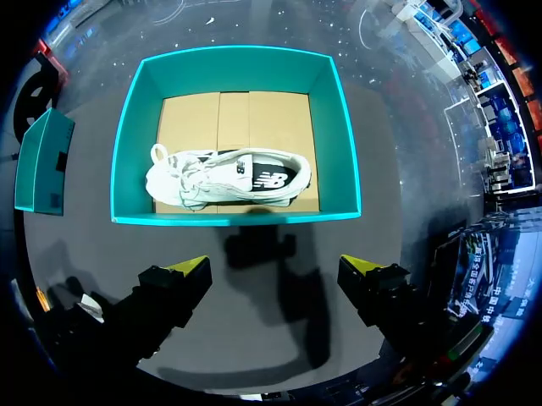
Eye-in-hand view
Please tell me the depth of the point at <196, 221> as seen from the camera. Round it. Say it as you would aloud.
twenty centimetres
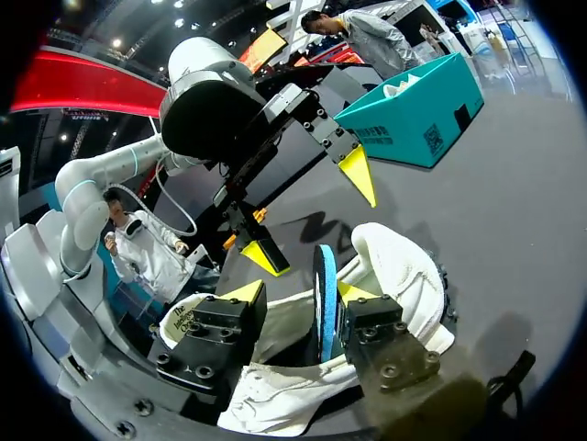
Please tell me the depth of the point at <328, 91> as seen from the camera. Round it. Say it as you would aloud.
two hundred seventeen centimetres
